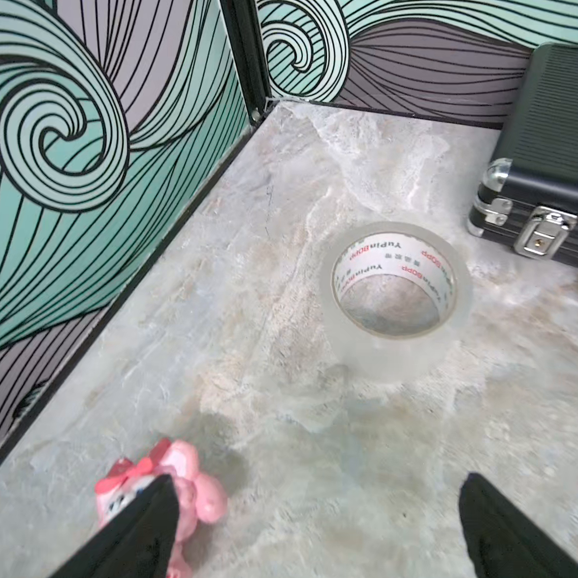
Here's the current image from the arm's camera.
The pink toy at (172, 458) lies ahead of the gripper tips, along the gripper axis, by 6.3 cm.
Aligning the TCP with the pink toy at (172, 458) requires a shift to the left.
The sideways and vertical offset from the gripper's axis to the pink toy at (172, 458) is 7.7 cm left and 6.4 cm down.
